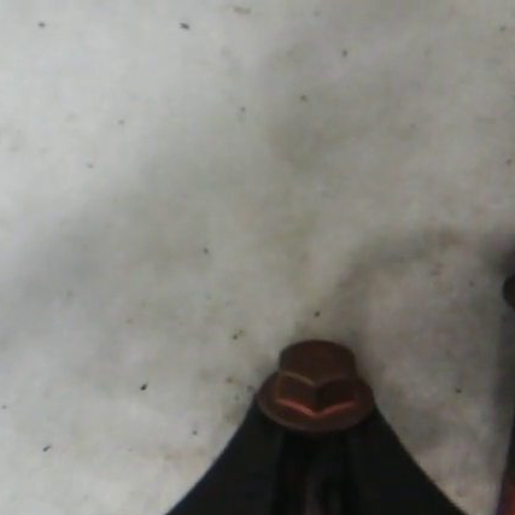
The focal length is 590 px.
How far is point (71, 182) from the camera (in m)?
0.094
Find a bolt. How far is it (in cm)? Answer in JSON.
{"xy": [315, 387], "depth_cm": 10.0}
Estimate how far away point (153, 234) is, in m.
0.097
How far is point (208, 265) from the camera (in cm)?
10.0
